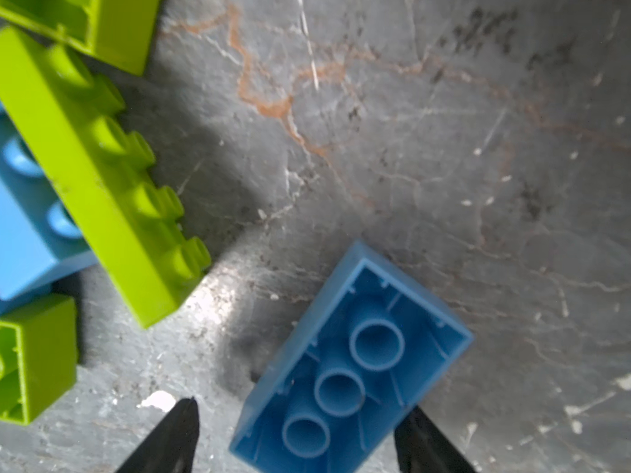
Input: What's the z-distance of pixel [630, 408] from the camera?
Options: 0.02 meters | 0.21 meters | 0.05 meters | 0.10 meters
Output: 0.10 meters
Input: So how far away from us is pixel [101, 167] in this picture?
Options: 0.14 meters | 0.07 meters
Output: 0.07 meters
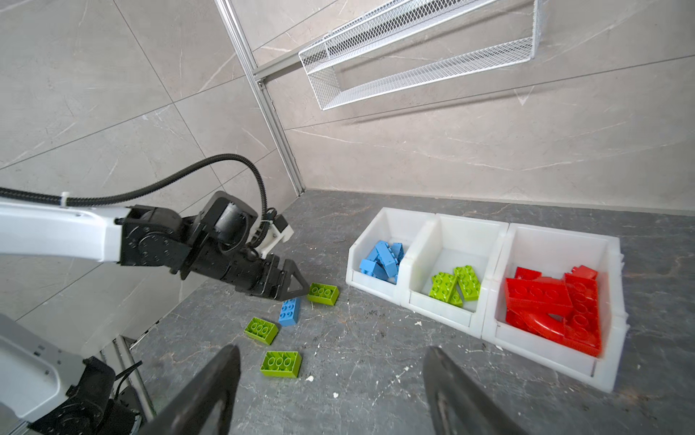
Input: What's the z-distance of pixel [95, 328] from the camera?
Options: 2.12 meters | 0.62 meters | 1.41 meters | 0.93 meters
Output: 0.62 meters
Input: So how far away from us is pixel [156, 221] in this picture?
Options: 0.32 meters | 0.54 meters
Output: 0.32 meters
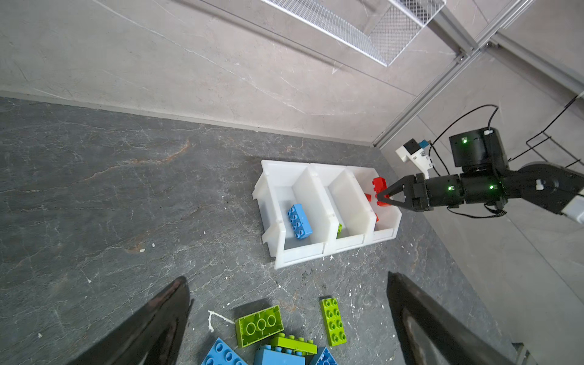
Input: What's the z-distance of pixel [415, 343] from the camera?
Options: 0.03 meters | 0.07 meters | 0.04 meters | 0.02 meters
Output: 0.07 meters
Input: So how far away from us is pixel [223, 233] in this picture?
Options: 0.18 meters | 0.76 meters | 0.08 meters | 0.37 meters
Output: 0.37 meters
